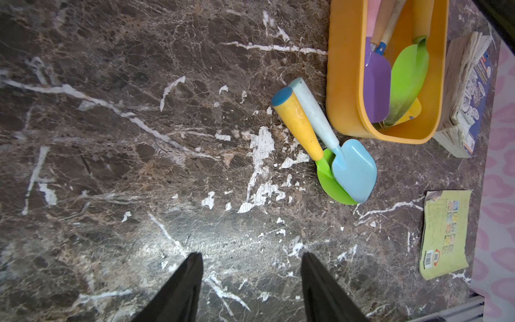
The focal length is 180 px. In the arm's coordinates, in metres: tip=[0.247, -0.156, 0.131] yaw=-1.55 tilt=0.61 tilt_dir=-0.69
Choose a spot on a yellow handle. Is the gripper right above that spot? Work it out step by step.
Yellow handle: pixel (298, 122)
Where the gripper would land: (208, 206)
Offset right in the image ≈ 0.089 m
Offset up in the image ≈ 0.086 m
Image right, in the arm's axes = (cos(yaw), sin(yaw)) = (cos(-1.55), sin(-1.55)) = (0.021, -1.000)
Image up, in the arm's axes = (-sin(yaw), cos(yaw)) = (1.000, 0.021)
Move = offset right × image right + offset up × image up = 0.089 × (0.021, -1.000) + 0.086 × (1.000, 0.021) = (0.088, -0.087) m
Target = tip + move = (0.247, -0.156) + (0.088, -0.087) = (0.335, -0.243) m
Distance to move = √(0.088² + (-0.087)²) = 0.124 m
Lined up (within 0.02 m)? 0.124 ≥ 0.02, so no
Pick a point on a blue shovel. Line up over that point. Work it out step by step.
Blue shovel: pixel (352, 169)
Where the gripper would land: (208, 206)
Offset right in the image ≈ 0.207 m
Offset up in the image ≈ 0.034 m
Image right, in the arm's axes = (cos(yaw), sin(yaw)) = (cos(-1.55), sin(-1.55)) = (0.021, -1.000)
Image up, in the arm's axes = (-sin(yaw), cos(yaw)) = (1.000, 0.021)
Move = offset right × image right + offset up × image up = 0.207 × (0.021, -1.000) + 0.034 × (1.000, 0.021) = (0.038, -0.206) m
Target = tip + move = (0.247, -0.156) + (0.038, -0.206) = (0.285, -0.362) m
Distance to move = √(0.038² + (-0.206)²) = 0.209 m
Lined up to begin with (within 0.02 m)? 0.209 ≥ 0.02, so no
